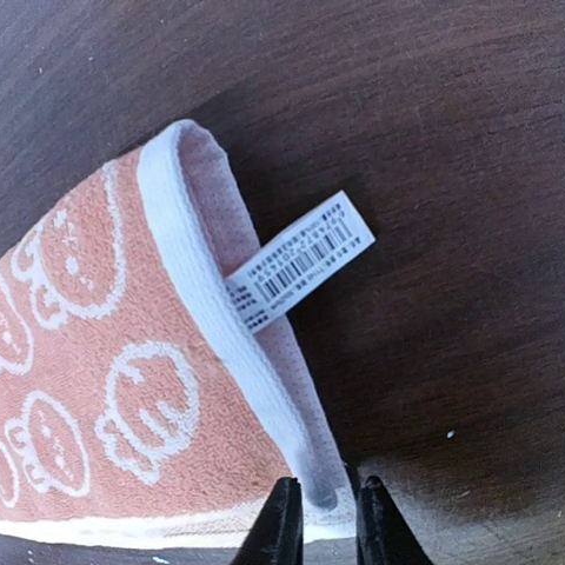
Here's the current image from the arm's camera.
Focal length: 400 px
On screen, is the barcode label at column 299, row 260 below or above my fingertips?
above
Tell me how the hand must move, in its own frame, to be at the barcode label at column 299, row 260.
left 0.7 centimeters; up 5.4 centimeters; forward 2.5 centimeters
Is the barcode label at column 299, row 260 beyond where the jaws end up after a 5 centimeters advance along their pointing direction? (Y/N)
N
